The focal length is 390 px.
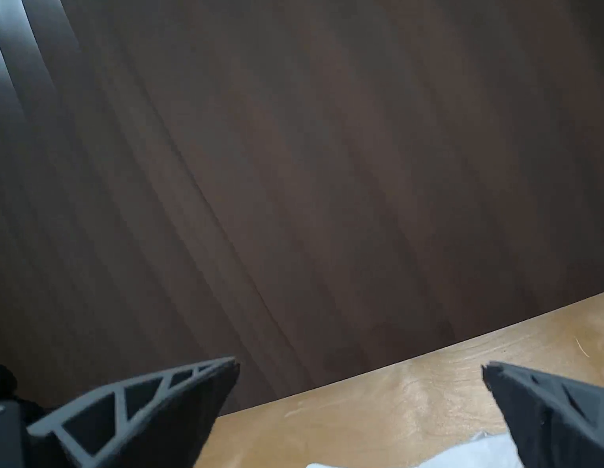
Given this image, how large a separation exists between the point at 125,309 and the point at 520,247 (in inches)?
52.64

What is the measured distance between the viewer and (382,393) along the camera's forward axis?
42.1cm

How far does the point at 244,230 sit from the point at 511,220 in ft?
2.34

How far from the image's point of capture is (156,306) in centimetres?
137.1

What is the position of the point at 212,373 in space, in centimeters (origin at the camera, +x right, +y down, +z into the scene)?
(-2.3, 3.5, 9.8)

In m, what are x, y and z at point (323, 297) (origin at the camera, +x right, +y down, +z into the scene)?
(0.054, 0.179, 1.086)

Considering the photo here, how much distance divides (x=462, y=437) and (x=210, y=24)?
1.06m

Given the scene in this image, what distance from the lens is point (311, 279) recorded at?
42.64 inches

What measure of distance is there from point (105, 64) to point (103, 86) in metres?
0.07

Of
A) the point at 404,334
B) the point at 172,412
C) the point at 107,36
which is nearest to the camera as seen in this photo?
the point at 172,412

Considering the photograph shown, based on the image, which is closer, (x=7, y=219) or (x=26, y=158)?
(x=26, y=158)

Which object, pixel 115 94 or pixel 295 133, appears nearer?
pixel 295 133

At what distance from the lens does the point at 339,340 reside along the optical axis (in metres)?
1.11

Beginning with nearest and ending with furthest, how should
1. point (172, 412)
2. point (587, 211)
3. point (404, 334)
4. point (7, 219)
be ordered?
point (172, 412), point (587, 211), point (404, 334), point (7, 219)

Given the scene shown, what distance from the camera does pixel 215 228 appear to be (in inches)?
46.01

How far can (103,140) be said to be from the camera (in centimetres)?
125.7

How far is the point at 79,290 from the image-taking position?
152.8cm

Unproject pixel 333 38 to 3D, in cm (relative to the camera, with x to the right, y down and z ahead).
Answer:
(6.4, -44.8, 87.0)

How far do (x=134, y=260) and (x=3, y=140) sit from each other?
2.623 ft

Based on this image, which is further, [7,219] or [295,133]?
[7,219]

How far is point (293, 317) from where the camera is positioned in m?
1.15

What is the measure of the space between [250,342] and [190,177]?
0.54 m

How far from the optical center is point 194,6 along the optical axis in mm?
996
